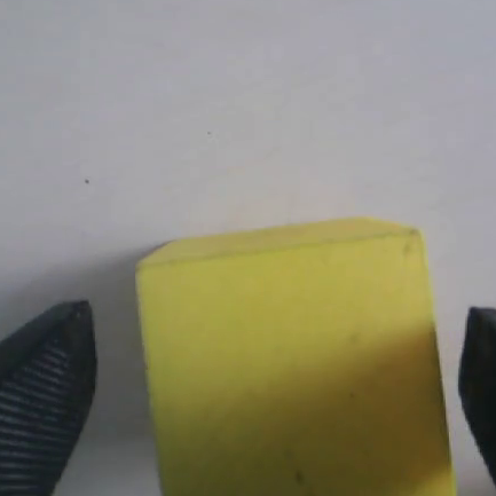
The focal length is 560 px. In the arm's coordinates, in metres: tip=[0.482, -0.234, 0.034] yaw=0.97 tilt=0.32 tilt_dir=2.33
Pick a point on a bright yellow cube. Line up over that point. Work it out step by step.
Bright yellow cube: pixel (293, 364)
Where the gripper would land: (287, 345)
Gap right in the image ≈ 0.001 m
Gap up in the image ≈ -0.001 m
Image right, in the arm's axes = (cos(yaw), sin(yaw)) = (cos(0.97), sin(0.97)) = (0.565, 0.825)
Image up, in the arm's axes = (-sin(yaw), cos(yaw)) = (-0.825, 0.565)
Move = gap right × image right + gap up × image up = 0.001 × (0.565, 0.825) + (-0.001) × (-0.825, 0.565) = (0.001, 0.000) m
New position = tip + move = (0.482, -0.234) + (0.001, 0.000) = (0.483, -0.234) m
Distance to move = √(0.001² + 0.000²) = 0.001 m
Lined up before moving (within 0.02 m)? 0.001 < 0.02, so yes
